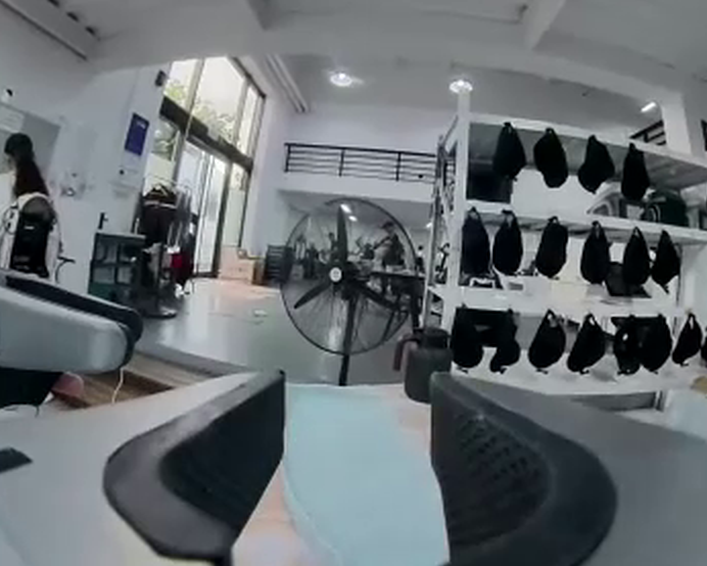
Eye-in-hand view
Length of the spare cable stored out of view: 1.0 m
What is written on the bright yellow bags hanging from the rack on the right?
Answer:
The bags hanging on the right are black, not yellow, and no writing can be made out on them.
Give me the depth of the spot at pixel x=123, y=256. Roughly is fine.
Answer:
around 10 ft
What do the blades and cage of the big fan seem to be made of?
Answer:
Probably metal
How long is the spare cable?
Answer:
The spare cable is 1.0 m long.
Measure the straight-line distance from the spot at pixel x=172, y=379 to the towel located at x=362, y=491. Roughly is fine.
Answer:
around 6 ft
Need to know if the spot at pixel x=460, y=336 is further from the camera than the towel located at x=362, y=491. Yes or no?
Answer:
yes
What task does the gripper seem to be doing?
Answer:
Possibly handling a light blue cloth
